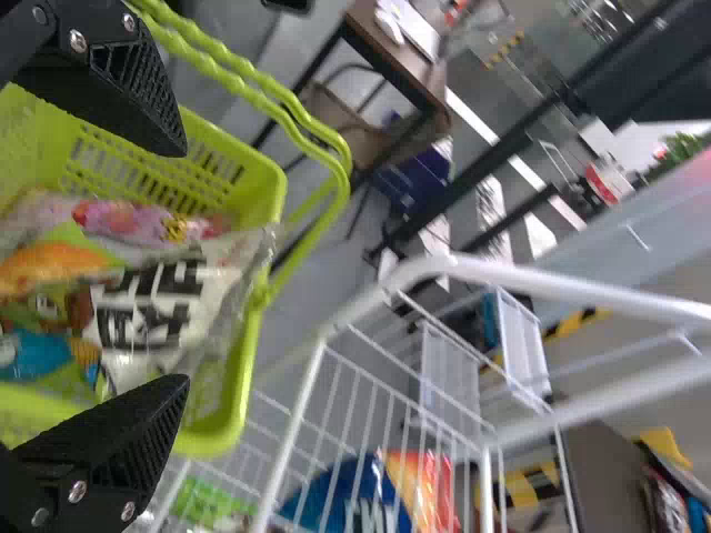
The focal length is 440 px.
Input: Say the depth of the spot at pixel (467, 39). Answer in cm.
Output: 136.5 cm
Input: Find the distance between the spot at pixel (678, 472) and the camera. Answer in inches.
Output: 48.1 in
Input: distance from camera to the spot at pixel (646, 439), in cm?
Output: 138.1 cm
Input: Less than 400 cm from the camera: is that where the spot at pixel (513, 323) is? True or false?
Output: true
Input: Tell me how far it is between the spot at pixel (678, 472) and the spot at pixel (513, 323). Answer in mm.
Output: 719 mm
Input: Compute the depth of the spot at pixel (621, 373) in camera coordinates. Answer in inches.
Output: 60.0 in
